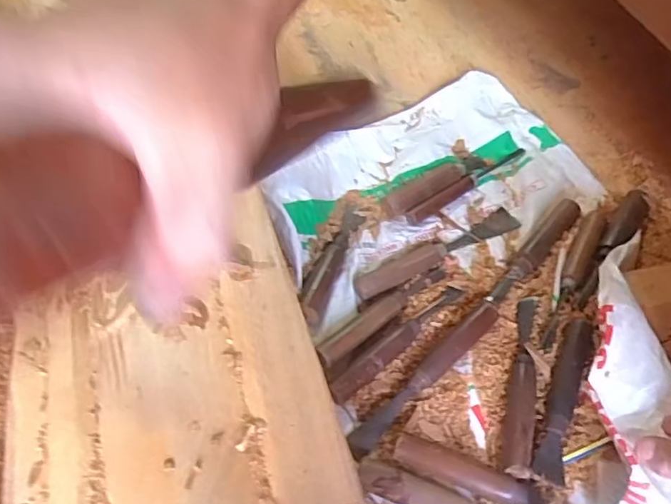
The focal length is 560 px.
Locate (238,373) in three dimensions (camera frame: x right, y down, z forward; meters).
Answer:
(-0.077, 0.097, 0.446)

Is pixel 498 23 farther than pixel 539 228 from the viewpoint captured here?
Yes

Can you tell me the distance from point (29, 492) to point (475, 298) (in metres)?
0.48

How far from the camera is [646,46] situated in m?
0.98

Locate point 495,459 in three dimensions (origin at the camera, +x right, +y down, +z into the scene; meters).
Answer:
(0.156, 0.202, 0.543)

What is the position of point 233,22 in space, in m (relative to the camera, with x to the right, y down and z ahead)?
(-0.030, -0.066, 0.165)

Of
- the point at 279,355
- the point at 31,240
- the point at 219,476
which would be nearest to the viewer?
the point at 31,240

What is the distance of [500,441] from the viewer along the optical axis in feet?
1.82

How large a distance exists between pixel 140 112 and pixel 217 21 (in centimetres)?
3.8

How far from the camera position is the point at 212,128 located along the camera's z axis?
0.15 m

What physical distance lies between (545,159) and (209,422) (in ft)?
2.00

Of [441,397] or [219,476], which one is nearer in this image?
[219,476]

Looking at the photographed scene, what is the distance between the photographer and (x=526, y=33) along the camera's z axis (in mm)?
1021

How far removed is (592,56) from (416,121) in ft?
1.18

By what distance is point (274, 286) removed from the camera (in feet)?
1.70

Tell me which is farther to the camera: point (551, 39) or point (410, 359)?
point (551, 39)

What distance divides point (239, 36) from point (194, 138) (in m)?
0.04

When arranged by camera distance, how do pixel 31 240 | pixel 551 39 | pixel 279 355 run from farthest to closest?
pixel 551 39 → pixel 279 355 → pixel 31 240

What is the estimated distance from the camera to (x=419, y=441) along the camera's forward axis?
54.9 centimetres

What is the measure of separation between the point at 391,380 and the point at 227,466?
25.4cm

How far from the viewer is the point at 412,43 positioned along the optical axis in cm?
101.6

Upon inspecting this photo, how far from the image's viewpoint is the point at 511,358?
610mm

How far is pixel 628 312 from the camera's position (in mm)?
533
